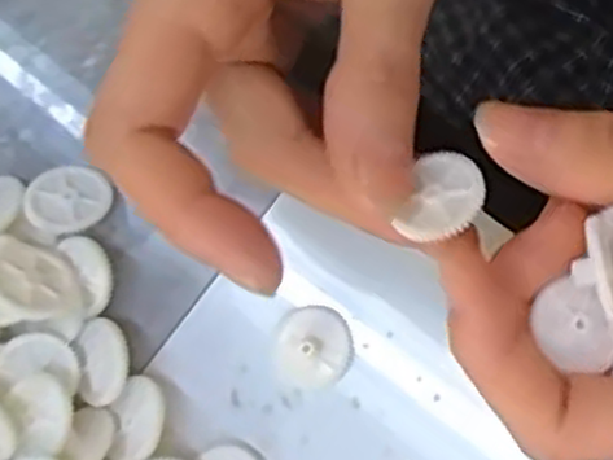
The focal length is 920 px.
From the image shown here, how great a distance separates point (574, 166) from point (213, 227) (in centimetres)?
7.6

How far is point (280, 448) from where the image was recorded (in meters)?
0.26

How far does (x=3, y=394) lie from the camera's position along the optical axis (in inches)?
10.36

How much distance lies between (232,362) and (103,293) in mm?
39

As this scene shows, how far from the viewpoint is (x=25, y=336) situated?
0.877 ft

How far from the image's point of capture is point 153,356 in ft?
0.89

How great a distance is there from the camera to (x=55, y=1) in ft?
0.94

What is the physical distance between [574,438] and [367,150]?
7.3 centimetres

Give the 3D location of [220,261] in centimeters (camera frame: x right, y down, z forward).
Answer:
(-1.6, 0.6, 19.4)

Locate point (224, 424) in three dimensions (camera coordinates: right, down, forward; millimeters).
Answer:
(-20, 51, 265)

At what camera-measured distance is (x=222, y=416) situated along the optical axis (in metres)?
0.27

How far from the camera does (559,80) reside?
1.226ft

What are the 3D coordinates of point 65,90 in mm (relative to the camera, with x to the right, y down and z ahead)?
(-70, -42, 283)

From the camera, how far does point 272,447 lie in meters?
0.26

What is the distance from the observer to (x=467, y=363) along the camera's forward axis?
19.1 cm
